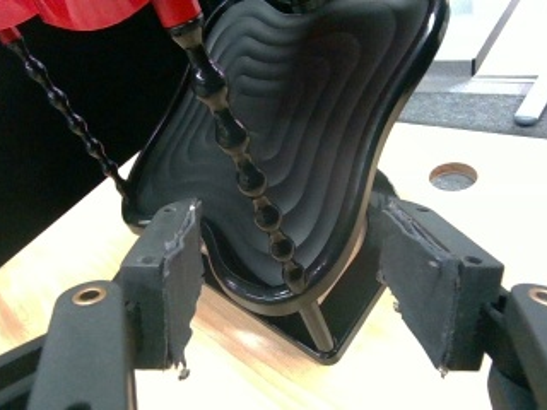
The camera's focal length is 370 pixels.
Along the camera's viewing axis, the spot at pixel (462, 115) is 147.5 centimeters out.
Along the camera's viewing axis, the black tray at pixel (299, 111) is 31.9 centimeters out.
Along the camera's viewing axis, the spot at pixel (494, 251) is 34.7 centimeters out.
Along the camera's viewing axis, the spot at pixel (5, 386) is 5.8 centimeters out.
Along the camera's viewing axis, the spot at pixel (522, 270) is 32.8 centimeters out.
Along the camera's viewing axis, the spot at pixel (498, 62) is 164.2 centimeters out.
